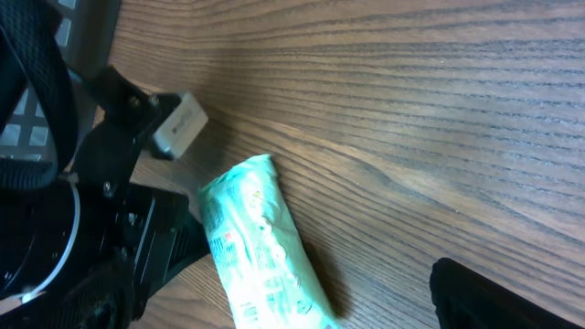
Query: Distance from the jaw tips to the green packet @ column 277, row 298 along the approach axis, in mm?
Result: 64
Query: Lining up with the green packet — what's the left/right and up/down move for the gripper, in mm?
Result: 8 left / 86 down
